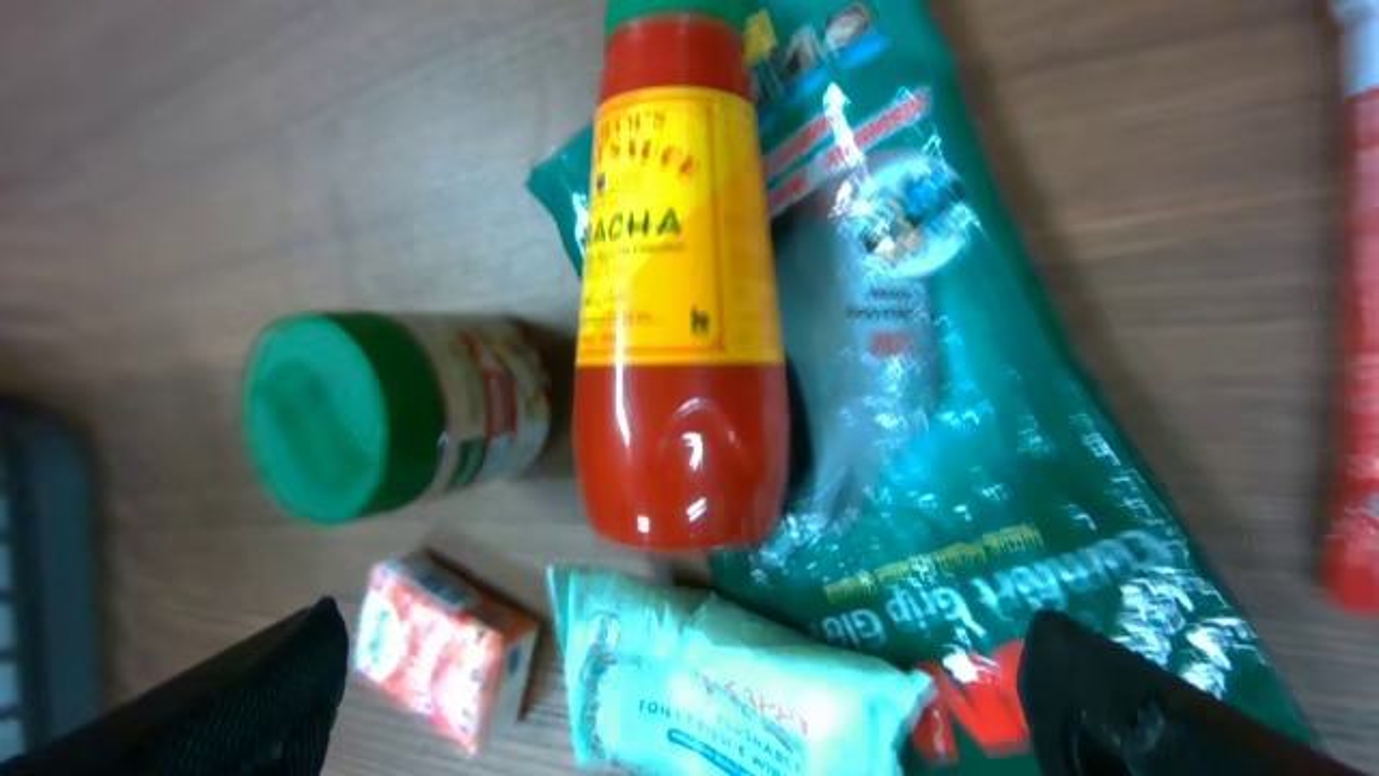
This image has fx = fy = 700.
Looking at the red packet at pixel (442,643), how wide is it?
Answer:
0.076 m wide.
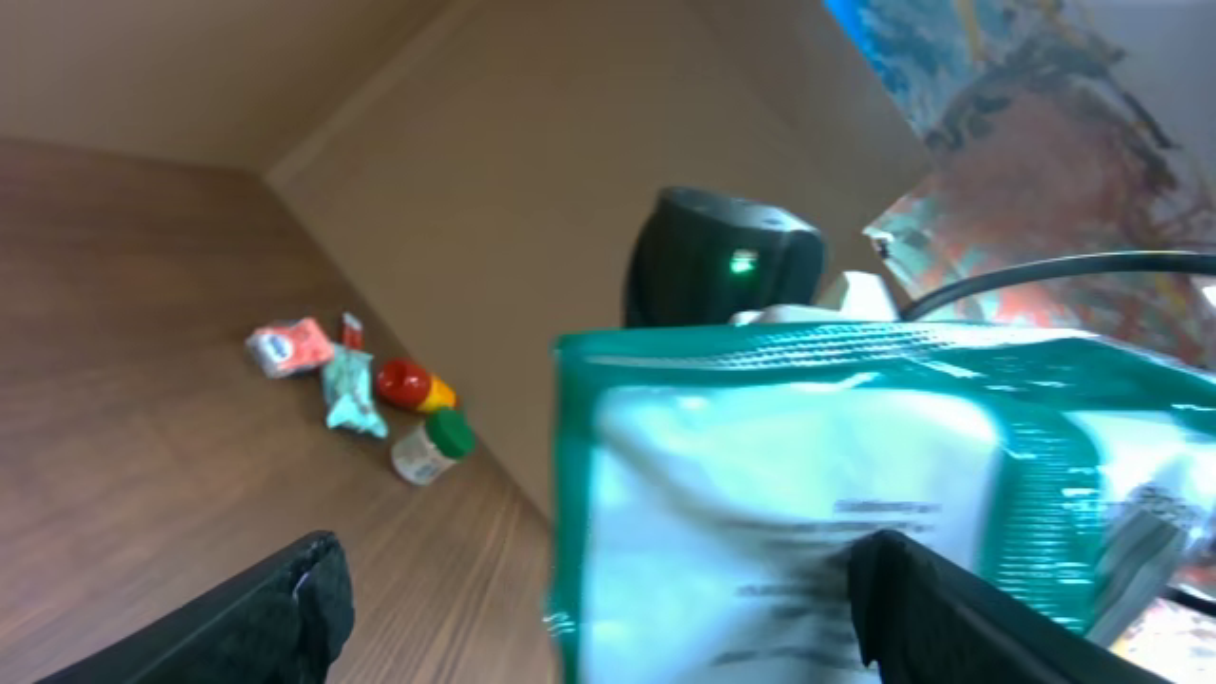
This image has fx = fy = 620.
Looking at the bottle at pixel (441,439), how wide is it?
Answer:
0.061 m wide.
